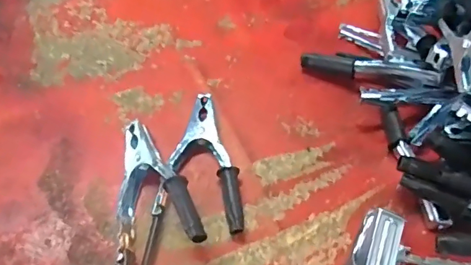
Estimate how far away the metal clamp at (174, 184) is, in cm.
42.9
